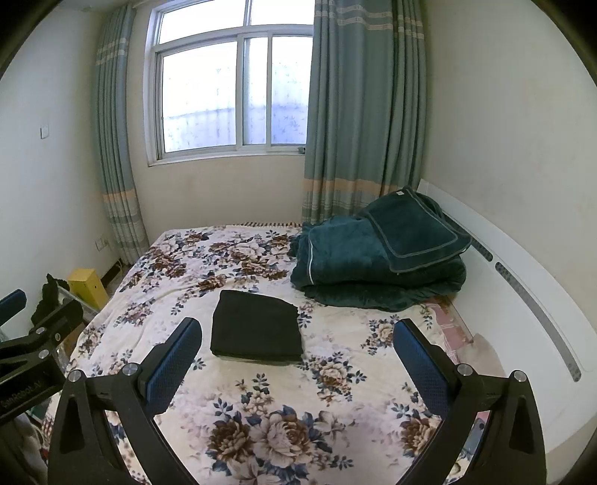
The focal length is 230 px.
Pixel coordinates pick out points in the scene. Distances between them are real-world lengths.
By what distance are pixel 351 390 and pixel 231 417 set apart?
0.385 meters

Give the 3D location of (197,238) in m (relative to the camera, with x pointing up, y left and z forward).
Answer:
(0.098, 0.631, 1.397)

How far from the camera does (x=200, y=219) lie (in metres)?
1.760

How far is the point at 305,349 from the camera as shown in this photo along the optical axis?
77.1 cm

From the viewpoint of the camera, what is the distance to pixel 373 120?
1275 millimetres

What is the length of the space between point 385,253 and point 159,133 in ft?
6.305

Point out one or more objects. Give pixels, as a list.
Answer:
- white headboard [522, 299]

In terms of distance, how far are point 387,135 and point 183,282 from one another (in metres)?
1.528

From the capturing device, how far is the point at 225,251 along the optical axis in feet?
4.196

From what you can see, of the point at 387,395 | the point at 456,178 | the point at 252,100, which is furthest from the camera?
the point at 252,100

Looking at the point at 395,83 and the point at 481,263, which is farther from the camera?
the point at 395,83

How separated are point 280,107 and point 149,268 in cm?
139.8

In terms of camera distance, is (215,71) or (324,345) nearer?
(324,345)

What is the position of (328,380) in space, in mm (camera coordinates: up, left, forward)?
(-415, -111, 663)

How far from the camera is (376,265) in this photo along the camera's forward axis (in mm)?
867

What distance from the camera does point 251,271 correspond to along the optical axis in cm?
113.4

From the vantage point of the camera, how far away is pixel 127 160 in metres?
1.408

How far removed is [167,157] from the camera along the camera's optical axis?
160.8 centimetres
